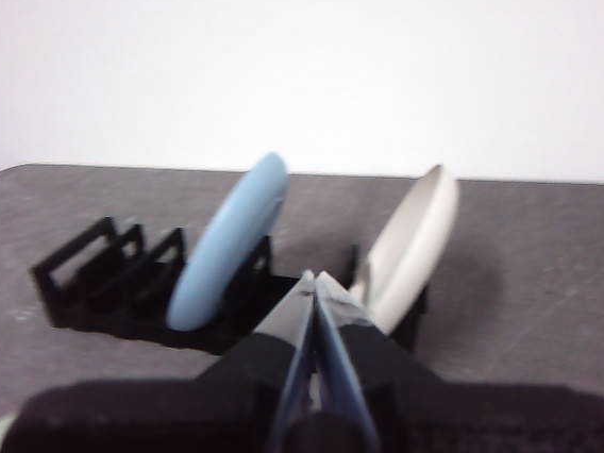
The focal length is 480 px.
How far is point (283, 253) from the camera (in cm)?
63.5
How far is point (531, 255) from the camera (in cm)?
58.2
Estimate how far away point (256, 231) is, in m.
0.452
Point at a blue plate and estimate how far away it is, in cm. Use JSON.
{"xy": [247, 216], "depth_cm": 40.3}
